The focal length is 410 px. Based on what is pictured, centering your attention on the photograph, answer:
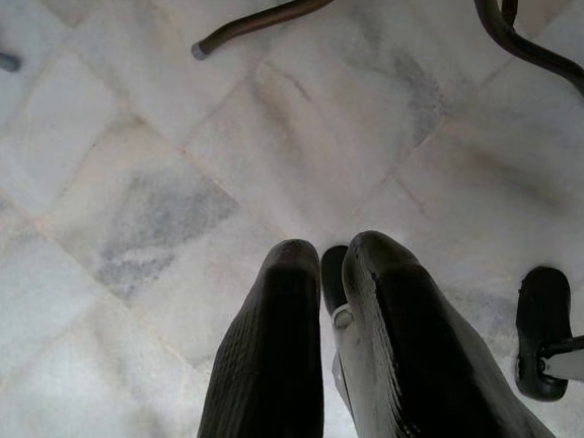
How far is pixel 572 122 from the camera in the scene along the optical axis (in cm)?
62.7

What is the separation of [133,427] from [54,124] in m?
0.523

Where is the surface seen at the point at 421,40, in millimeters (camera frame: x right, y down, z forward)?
(207, -287, 657)

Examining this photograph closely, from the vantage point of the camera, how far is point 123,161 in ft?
2.281

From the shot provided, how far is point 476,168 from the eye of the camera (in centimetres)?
63.8

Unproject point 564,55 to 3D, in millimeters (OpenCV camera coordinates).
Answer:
(424, -255, 631)

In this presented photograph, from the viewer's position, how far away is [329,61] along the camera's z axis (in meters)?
0.671

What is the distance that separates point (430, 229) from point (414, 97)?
0.211 meters

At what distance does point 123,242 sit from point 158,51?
0.326 m

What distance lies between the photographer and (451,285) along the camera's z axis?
24.91 inches

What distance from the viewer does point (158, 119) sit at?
0.693 m

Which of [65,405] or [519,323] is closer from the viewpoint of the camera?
[519,323]

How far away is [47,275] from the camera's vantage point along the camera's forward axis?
69.8 centimetres

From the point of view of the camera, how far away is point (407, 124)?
0.653 metres

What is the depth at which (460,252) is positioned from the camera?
0.634m

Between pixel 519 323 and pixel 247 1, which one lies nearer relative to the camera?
pixel 519 323

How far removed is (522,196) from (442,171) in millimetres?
128

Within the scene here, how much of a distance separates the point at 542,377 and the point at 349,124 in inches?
18.42

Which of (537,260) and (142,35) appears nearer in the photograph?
(537,260)

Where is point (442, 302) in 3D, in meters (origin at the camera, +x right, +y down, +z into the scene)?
(0.026, 0.014, 0.070)

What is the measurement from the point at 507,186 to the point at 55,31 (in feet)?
2.613
